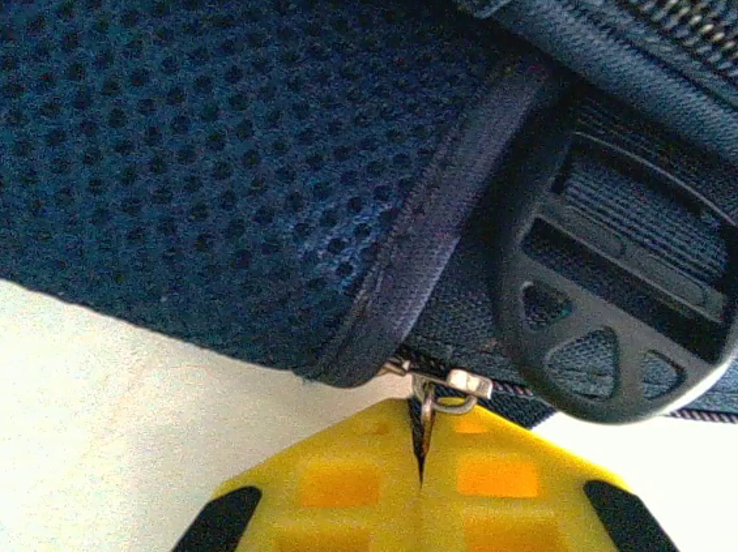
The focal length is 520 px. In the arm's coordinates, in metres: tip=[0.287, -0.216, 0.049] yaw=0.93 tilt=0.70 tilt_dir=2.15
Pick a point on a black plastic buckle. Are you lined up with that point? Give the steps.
Black plastic buckle: pixel (621, 291)
Spot straight below the gripper: (388, 404)
Error right in the image: about 0.023 m
Error up in the image: about 0.022 m
Image right, in the arm's axes = (cos(yaw), sin(yaw)) = (cos(0.93), sin(0.93)) = (0.598, 0.802)
Image up, in the arm's axes = (-sin(yaw), cos(yaw)) = (-0.802, 0.598)
Move = error right * image right + error up * image up = 0.023 * (0.598, 0.802) + 0.022 * (-0.802, 0.598) = (-0.004, 0.032) m
Target = tip + move = (0.287, -0.216) + (-0.004, 0.032) = (0.283, -0.184) m
Length of the move = sqrt((-0.004)^2 + 0.032^2) = 0.032 m
Lined up (within 0.02 m)? 0.032 >= 0.02, so no
